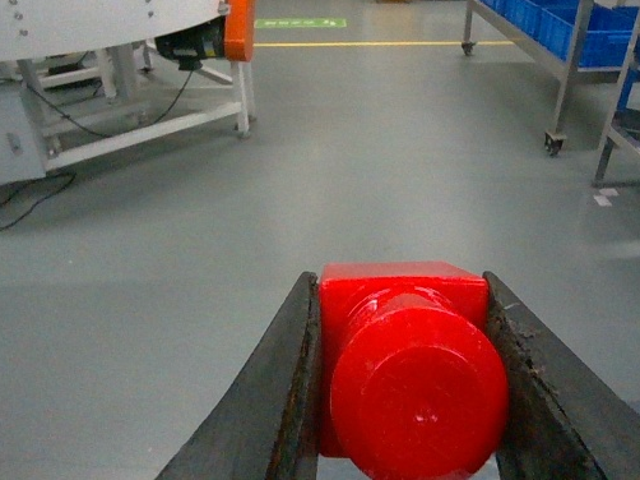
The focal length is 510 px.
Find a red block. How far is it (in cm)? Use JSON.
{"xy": [413, 374], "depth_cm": 7.0}
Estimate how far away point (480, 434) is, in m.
0.072
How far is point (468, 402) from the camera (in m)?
0.071
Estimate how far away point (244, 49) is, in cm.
207.8
